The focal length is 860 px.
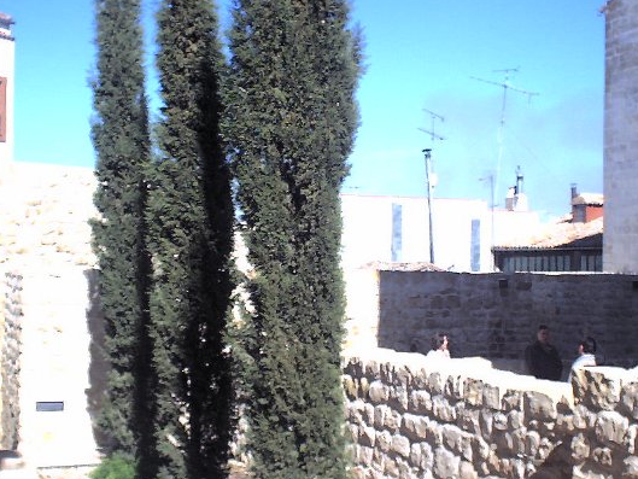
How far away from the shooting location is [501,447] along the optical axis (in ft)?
18.5

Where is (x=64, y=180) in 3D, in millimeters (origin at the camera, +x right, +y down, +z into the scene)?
(-4419, -1027, 14813)

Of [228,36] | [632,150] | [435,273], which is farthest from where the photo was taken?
[632,150]

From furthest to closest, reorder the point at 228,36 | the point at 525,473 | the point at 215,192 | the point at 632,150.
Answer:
the point at 632,150, the point at 215,192, the point at 228,36, the point at 525,473

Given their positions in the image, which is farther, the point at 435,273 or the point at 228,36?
the point at 435,273

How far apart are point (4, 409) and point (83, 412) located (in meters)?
3.03

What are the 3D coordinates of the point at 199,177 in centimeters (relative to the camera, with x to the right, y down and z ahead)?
(-118, -61, 847)

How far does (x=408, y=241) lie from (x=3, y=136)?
18048mm

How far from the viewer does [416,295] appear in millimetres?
12524

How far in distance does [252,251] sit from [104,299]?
502 cm

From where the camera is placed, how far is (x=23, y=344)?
36.7 feet

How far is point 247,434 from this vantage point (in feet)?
21.1

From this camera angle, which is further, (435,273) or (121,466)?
(435,273)

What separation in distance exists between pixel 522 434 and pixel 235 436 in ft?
18.2

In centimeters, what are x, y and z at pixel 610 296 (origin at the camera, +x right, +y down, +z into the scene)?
(436, 85, 1296)

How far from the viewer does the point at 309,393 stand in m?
6.15

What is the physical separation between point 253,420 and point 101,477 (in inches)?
168

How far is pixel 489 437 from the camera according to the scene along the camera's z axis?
574 cm

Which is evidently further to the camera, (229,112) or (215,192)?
(215,192)

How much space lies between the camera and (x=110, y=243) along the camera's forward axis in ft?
35.8

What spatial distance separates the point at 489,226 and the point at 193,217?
30.5 meters

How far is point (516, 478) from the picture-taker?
18.0ft

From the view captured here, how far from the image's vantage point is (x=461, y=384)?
6046mm
